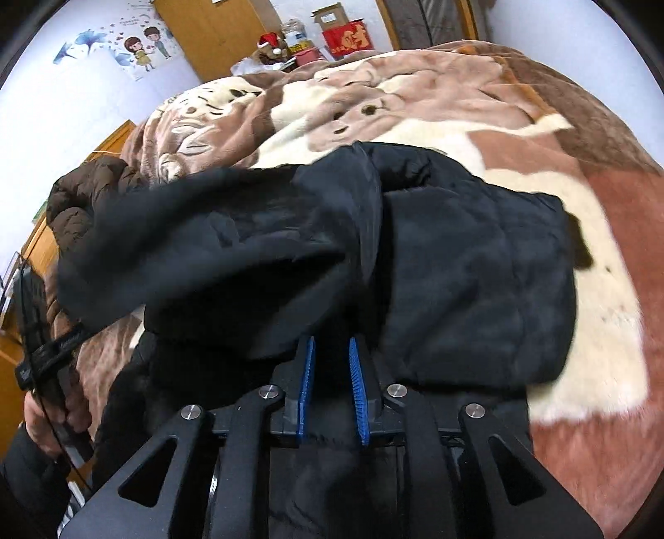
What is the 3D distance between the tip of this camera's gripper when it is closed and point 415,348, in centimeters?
5.4

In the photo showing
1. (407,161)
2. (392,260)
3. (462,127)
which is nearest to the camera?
(392,260)

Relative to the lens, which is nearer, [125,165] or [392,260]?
[392,260]

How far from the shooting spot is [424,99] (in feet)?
1.31

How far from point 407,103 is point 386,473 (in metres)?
0.57

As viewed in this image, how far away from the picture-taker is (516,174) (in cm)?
23.1

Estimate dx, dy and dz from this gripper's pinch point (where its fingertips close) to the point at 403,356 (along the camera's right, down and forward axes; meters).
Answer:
(0.043, 0.012, 0.018)

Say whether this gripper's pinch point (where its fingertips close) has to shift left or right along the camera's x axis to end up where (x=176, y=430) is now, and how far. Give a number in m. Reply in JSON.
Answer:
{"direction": "left", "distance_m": 0.045}

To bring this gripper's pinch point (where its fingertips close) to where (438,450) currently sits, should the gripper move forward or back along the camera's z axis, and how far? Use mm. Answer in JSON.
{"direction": "back", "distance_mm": 80}

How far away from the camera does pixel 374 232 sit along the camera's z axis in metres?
0.15

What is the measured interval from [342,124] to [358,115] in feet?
0.13

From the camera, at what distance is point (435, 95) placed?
397 mm

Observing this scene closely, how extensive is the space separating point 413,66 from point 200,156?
1.952 ft

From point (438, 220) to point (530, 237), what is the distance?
0.238ft

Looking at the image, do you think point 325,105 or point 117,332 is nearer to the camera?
point 117,332

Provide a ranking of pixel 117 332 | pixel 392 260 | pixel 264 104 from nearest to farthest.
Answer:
1. pixel 392 260
2. pixel 117 332
3. pixel 264 104

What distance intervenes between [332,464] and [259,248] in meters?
0.15

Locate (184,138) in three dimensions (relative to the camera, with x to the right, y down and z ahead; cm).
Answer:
(-40.6, -38.6, 54.5)

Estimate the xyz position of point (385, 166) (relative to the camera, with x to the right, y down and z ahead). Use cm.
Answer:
(5.0, -10.3, 21.6)

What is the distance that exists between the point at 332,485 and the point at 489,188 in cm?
25.3

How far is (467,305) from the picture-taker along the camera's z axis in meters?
0.14

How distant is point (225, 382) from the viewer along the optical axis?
0.18 meters

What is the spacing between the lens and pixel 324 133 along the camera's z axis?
46.8 centimetres

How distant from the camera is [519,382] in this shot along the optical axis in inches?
4.47

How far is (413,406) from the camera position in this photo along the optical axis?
0.218 feet

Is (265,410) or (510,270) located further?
(510,270)

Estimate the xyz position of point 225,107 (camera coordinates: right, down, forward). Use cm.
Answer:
(-31.0, -50.3, 58.4)
